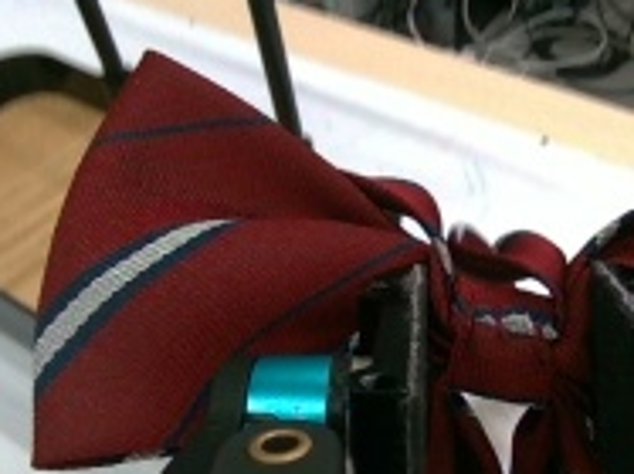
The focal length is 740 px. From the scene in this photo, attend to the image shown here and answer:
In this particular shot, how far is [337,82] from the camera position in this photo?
348 millimetres

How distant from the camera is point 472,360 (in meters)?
0.093

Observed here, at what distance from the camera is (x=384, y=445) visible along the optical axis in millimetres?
67

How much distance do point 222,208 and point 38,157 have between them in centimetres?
23.7

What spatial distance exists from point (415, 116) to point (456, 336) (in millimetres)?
238

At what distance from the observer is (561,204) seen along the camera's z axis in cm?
27.4

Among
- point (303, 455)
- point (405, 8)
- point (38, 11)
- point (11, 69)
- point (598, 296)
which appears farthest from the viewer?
point (405, 8)

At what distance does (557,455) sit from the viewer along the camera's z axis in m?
0.089

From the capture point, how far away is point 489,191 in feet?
0.929

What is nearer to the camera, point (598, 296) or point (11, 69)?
point (598, 296)

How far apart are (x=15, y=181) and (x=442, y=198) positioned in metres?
0.162

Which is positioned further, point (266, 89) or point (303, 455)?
point (266, 89)

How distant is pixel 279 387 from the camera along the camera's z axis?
74 mm

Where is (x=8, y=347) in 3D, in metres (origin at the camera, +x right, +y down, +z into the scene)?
(-0.098, 0.036, 0.253)

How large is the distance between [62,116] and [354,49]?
155mm

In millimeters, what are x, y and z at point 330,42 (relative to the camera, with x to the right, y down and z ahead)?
(9, -105, 413)

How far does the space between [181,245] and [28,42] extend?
13.56 inches

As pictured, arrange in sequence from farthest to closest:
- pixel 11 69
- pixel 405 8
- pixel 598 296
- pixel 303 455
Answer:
1. pixel 405 8
2. pixel 11 69
3. pixel 598 296
4. pixel 303 455

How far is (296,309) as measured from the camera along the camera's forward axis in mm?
89

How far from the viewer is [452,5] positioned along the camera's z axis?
59.57 inches

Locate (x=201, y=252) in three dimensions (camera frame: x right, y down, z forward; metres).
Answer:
(-0.013, 0.002, 0.092)

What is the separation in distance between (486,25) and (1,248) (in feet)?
4.889

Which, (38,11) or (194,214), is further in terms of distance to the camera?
(38,11)
